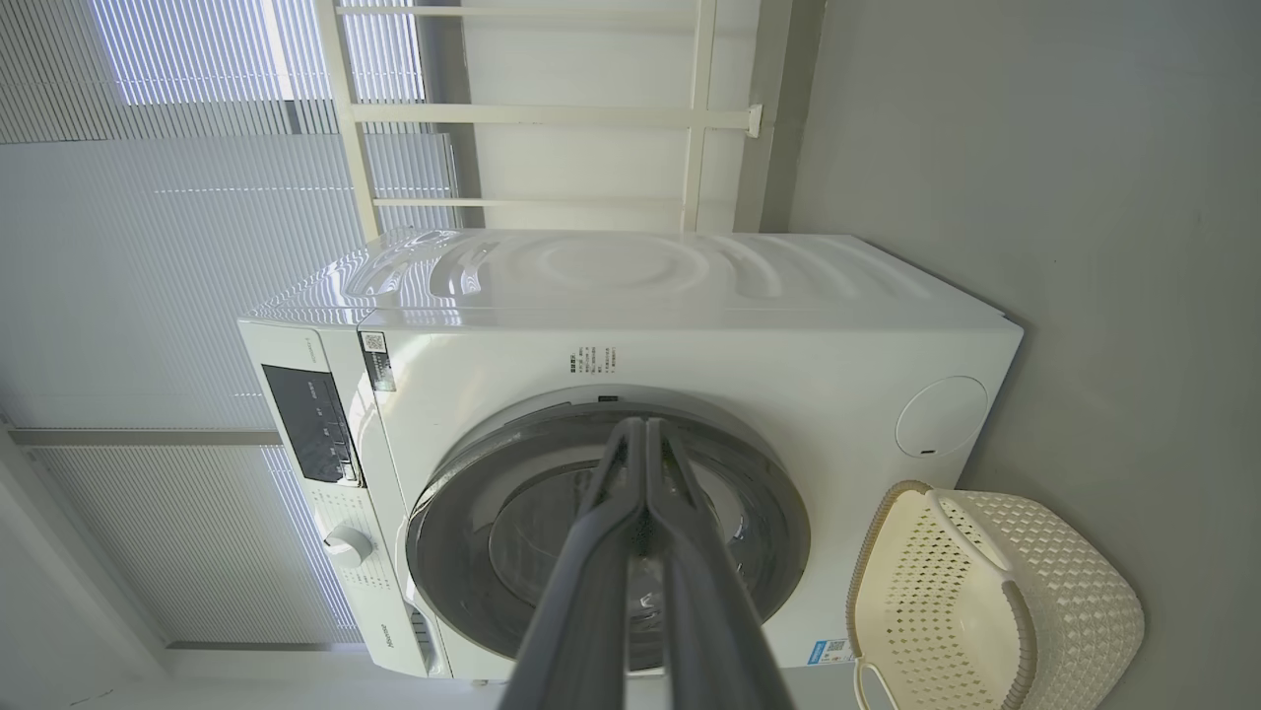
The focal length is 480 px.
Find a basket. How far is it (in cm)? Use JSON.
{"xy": [943, 598], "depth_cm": 59.3}
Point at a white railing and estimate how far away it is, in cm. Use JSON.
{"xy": [636, 116], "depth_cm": 107.4}
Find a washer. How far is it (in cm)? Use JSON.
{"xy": [461, 353], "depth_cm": 46.2}
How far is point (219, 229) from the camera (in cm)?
117.2
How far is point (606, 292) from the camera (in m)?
0.541
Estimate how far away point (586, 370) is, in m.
0.479
